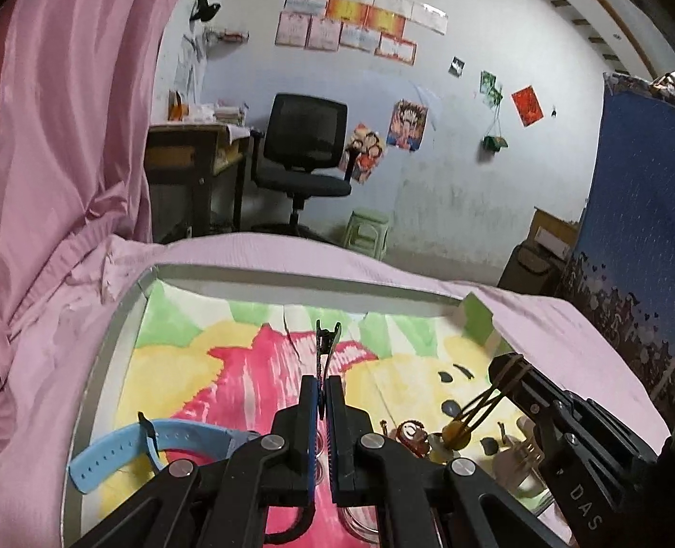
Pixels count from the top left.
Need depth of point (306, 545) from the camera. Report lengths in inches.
Estimated at 3.6 inches.
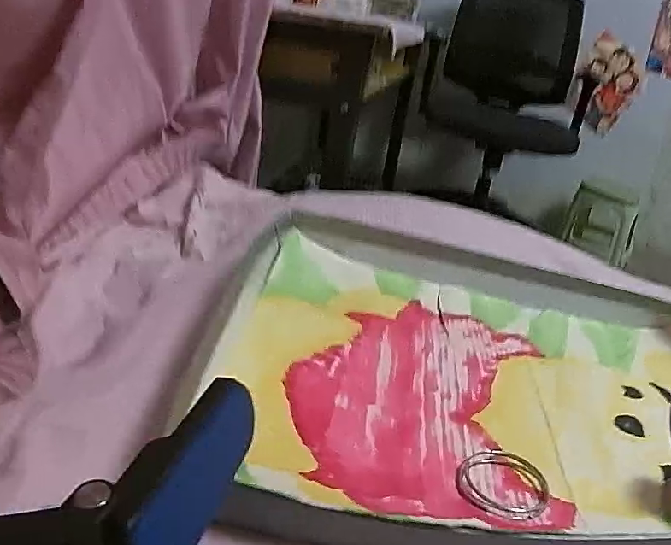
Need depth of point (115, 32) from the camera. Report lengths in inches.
Estimated at 24.6 inches.
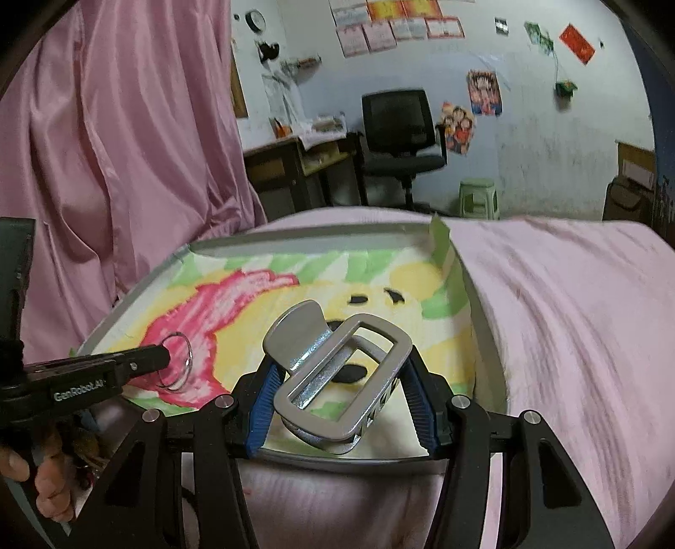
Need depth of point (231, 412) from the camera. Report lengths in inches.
Estimated at 2.7 inches.
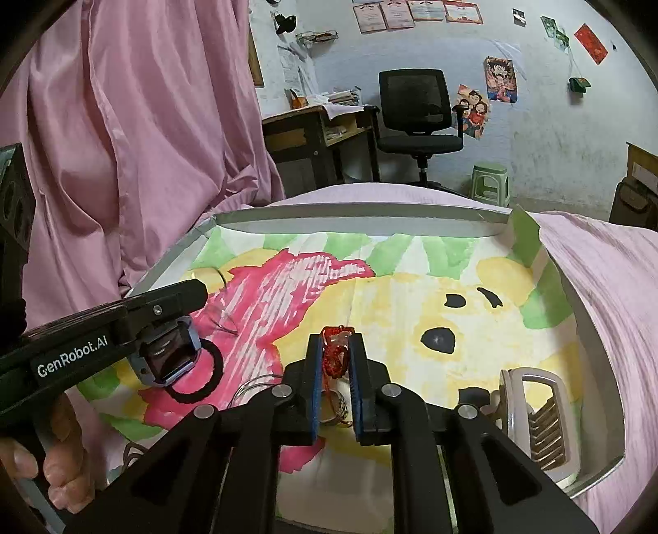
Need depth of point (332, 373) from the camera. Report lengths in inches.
Estimated at 4.6 inches.
